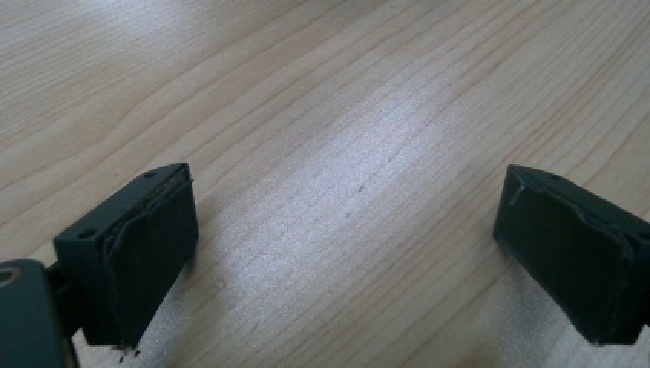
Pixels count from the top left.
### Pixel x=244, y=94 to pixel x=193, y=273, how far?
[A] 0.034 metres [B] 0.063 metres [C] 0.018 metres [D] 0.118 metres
[B] 0.063 metres

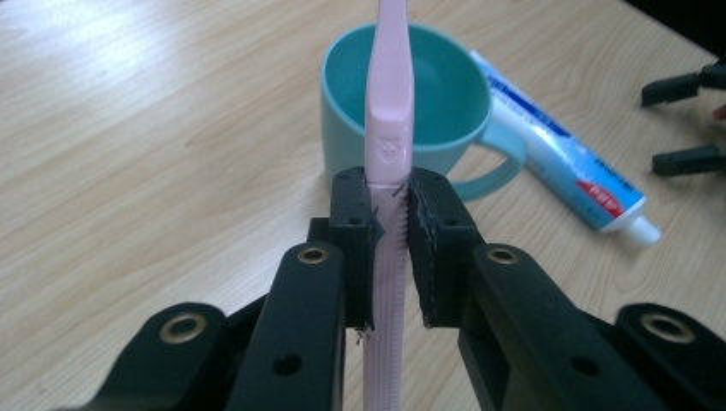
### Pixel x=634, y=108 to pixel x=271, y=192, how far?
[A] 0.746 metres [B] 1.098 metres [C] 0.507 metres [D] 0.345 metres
[D] 0.345 metres

